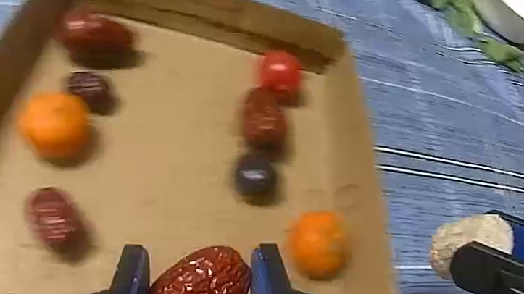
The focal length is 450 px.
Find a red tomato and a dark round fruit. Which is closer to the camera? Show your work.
Red tomato: pixel (278, 66), depth ≈ 26.2 cm
Dark round fruit: pixel (254, 177), depth ≈ 21.6 cm
Comparison: 21.6 < 26.2
Closer: dark round fruit
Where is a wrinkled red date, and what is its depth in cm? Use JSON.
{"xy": [202, 288], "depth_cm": 10.6}
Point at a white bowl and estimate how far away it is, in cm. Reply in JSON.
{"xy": [504, 3], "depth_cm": 42.3}
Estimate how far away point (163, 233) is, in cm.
20.3
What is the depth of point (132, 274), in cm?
10.4
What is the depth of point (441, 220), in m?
0.259
